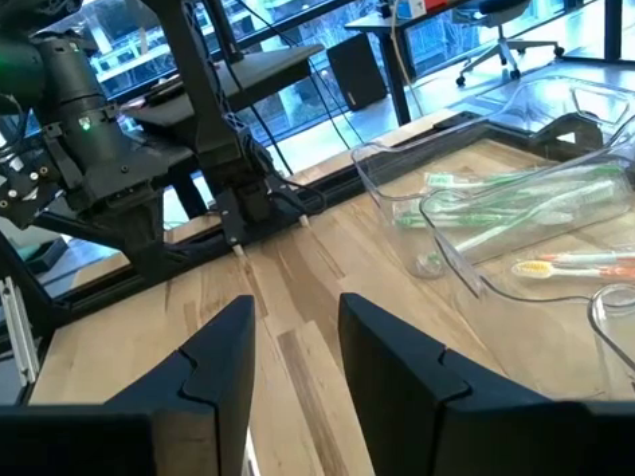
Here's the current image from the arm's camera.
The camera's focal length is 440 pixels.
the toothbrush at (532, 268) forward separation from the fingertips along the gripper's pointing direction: 10.4 inches
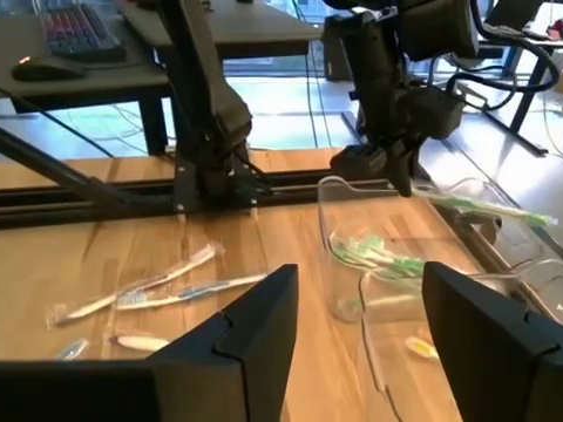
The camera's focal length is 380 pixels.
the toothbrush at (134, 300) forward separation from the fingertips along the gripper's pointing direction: 10.8 inches
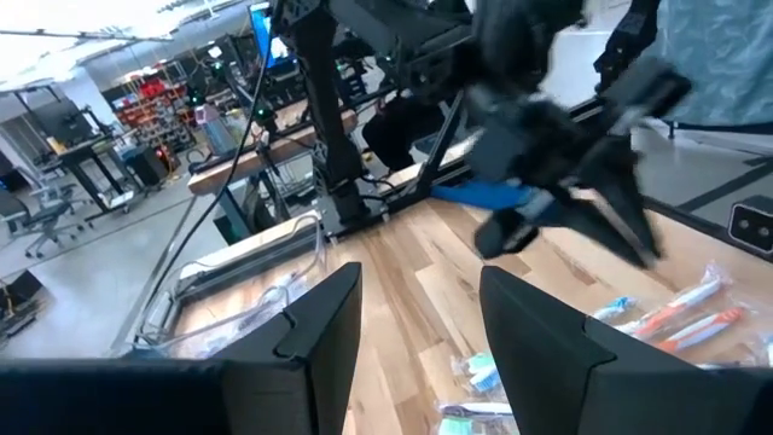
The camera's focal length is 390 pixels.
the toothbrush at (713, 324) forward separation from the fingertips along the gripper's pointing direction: 7.9 inches
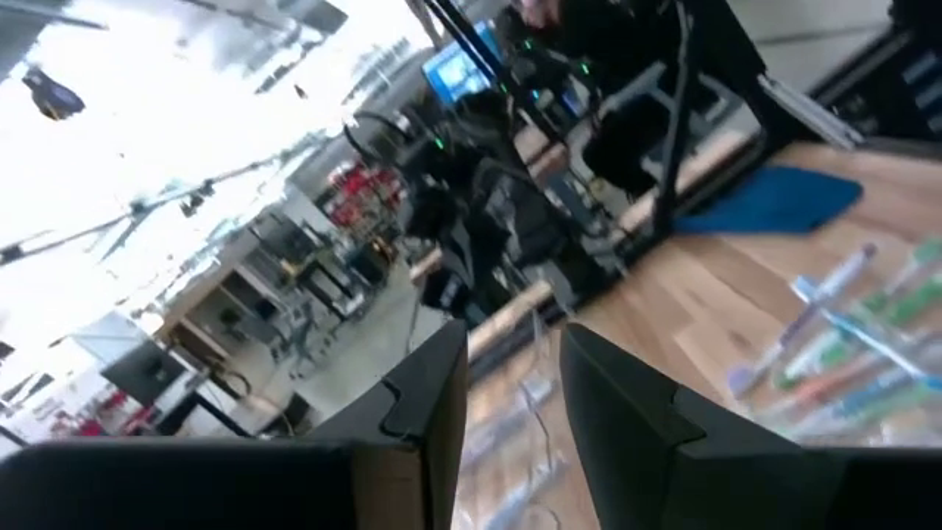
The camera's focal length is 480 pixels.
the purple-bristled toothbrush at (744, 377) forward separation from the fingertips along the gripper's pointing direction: 11.7 inches
